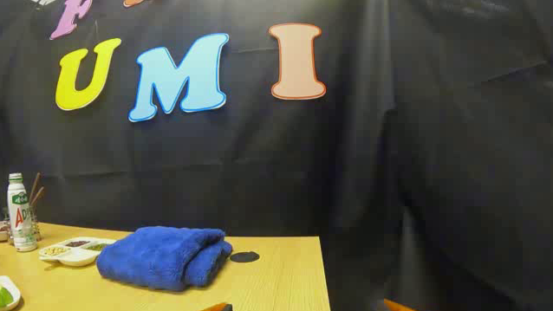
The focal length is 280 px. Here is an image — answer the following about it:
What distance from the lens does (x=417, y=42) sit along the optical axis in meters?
0.556

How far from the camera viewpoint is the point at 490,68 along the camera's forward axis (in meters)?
0.485

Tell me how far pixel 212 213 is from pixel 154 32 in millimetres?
693

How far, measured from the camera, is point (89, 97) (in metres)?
0.797

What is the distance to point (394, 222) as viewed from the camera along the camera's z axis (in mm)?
669

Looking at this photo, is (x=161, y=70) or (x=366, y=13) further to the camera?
(x=161, y=70)

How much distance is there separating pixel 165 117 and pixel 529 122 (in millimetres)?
899

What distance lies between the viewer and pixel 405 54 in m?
0.592

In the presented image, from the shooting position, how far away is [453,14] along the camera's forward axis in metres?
0.455

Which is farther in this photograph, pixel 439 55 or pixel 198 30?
pixel 198 30

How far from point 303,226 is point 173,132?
45.7 cm

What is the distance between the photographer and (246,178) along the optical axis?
0.711 m

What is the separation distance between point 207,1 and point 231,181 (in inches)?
24.99

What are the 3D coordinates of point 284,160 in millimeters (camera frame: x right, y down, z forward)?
(20, 14, 703)

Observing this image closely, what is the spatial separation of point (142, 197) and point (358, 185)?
59.9 cm

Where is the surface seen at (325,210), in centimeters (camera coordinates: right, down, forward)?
(12.3, 15.8, 70.0)

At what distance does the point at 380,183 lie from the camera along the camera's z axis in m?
0.680

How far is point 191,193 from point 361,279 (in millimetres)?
529

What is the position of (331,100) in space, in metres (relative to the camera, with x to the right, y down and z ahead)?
(0.134, -0.163, 0.697)

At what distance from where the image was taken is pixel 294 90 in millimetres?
701

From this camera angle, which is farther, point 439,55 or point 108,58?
point 108,58
